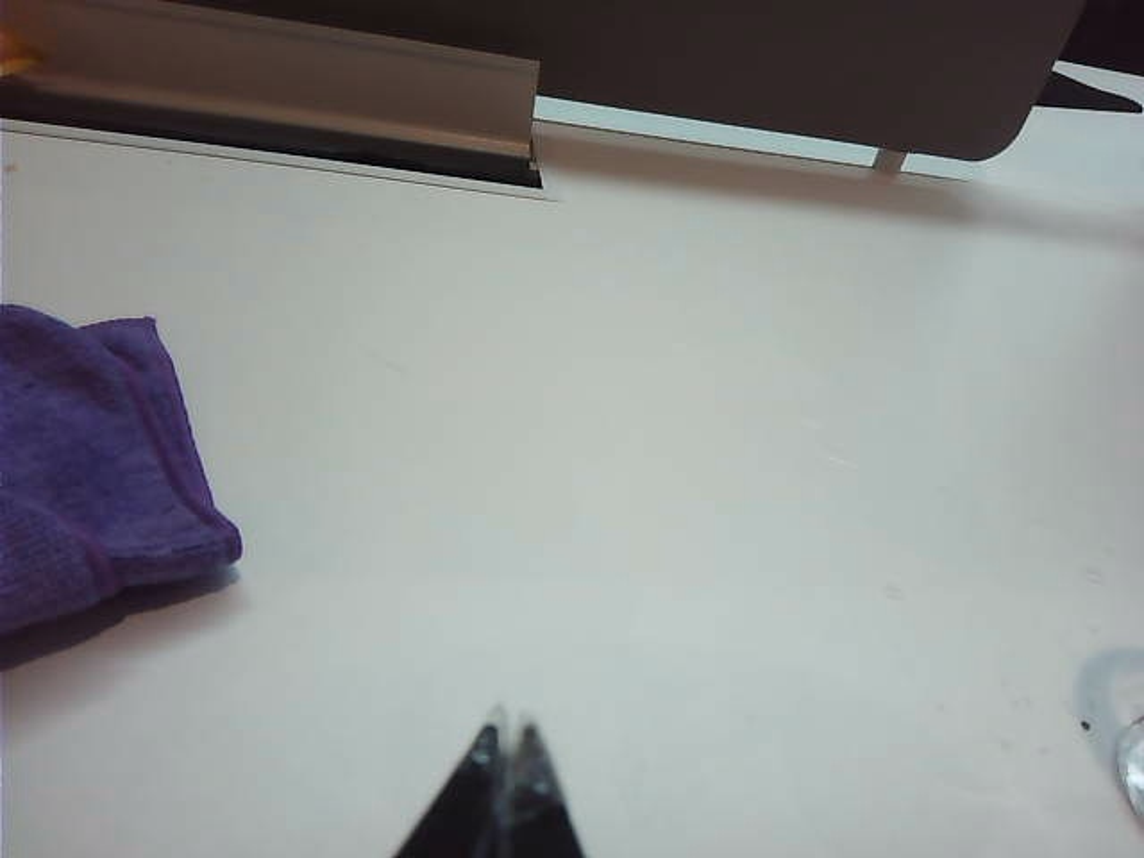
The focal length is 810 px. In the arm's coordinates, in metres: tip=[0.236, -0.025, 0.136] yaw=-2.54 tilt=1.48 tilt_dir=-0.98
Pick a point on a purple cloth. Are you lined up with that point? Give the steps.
Purple cloth: pixel (81, 458)
Going straight down, the gripper lands: below the image
Error right in the image ≈ -0.146 m
Error up in the image ≈ 0.157 m
Image right, in the arm's axes = (cos(yaw), sin(yaw)) = (cos(-2.54), sin(-2.54)) = (-0.824, -0.566)
Image up, in the arm's axes = (-sin(yaw), cos(yaw)) = (0.566, -0.824)
Move = error right × image right + error up × image up = -0.146 × (-0.824, -0.566) + 0.157 × (0.566, -0.824) = (0.209, -0.047) m
New position = tip + move = (0.236, -0.025) + (0.209, -0.047) = (0.445, -0.072) m
Distance to move = √(0.209² + (-0.047)²) = 0.214 m
Lined up (within 0.02 m)? 0.214 ≥ 0.02, so no
